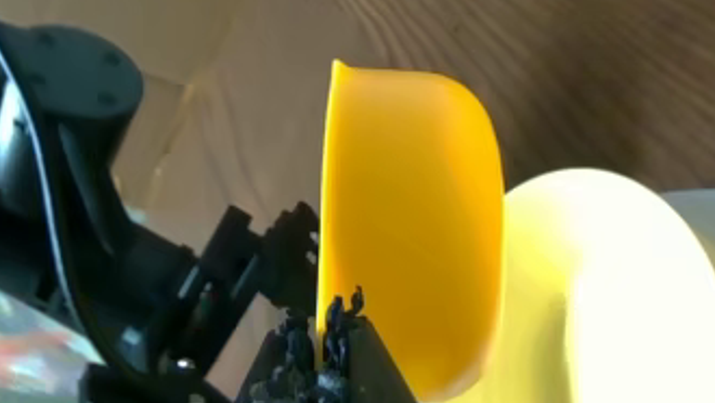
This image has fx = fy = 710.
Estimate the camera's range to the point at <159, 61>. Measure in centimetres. approx. 95.4 cm
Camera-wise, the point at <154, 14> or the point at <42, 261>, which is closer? the point at <42, 261>
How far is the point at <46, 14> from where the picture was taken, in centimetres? approx. 87.3 cm
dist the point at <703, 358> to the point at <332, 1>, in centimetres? approx. 50.2 cm
